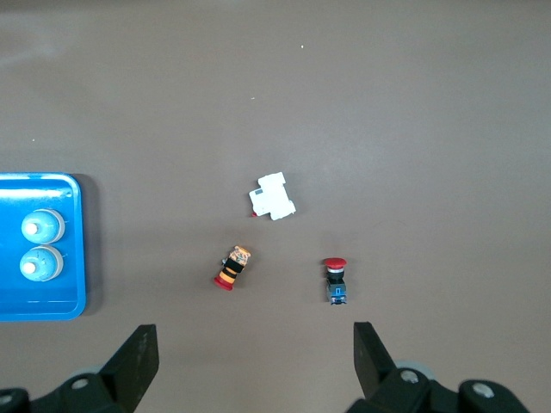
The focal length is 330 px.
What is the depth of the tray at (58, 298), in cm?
59.0
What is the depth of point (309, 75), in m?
0.596
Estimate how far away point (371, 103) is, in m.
0.600
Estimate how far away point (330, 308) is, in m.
0.626
